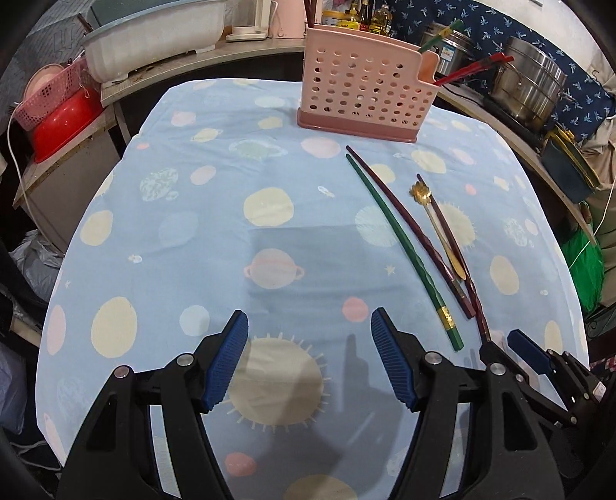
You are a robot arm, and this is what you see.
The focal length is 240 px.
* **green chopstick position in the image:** (407, 246)
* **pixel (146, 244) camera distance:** 7.1 inches
